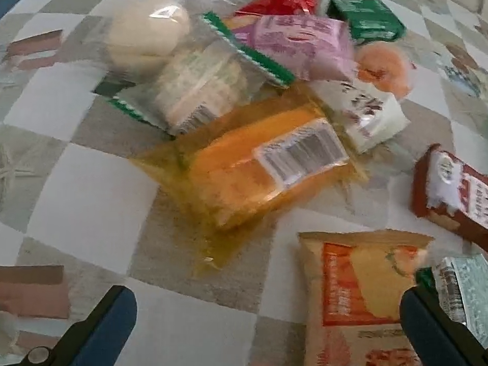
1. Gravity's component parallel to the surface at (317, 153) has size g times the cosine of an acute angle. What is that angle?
79°
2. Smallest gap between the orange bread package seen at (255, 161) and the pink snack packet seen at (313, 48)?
11 millimetres
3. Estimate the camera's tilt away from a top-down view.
27°
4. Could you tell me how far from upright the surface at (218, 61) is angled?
70°
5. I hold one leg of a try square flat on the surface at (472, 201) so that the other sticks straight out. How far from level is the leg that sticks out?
85°
